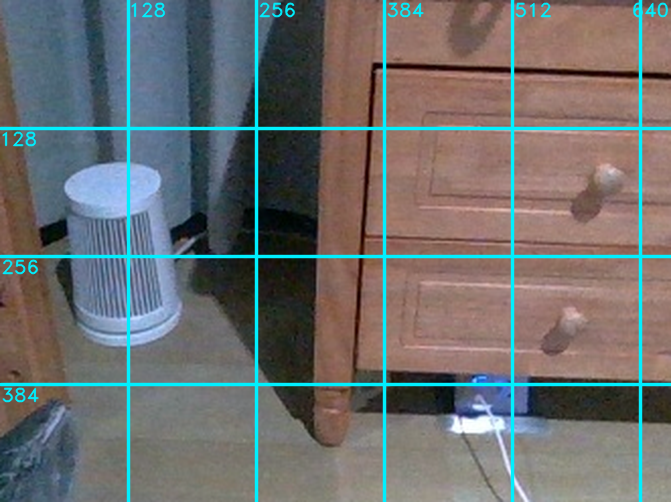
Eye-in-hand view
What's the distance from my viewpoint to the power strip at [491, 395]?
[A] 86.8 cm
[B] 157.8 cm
A
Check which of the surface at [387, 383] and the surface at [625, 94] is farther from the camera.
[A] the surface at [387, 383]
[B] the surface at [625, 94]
A
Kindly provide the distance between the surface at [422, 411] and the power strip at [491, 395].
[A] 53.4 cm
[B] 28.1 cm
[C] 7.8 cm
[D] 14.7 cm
C
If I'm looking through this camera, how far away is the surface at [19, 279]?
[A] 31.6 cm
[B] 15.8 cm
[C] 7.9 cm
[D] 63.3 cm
D
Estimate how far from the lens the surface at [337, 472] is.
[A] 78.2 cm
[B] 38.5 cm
A
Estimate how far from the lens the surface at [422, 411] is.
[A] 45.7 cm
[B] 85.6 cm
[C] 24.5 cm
B
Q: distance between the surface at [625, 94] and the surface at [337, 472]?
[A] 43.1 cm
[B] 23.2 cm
A
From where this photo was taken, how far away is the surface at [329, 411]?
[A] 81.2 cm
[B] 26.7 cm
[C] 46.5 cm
A
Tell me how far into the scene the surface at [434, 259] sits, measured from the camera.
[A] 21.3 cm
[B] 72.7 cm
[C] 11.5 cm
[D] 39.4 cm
B
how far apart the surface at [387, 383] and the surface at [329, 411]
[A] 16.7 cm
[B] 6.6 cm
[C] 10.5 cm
C
